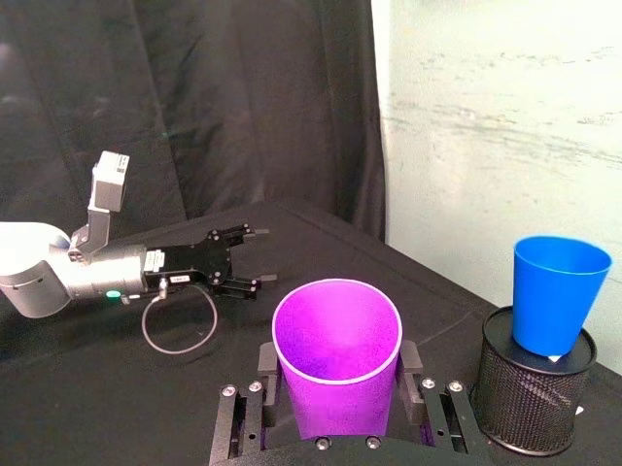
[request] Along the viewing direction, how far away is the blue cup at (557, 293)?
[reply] 0.269 m.
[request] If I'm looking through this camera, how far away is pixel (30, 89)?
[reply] 0.655 m.
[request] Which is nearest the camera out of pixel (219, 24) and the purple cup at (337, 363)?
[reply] The purple cup at (337, 363).
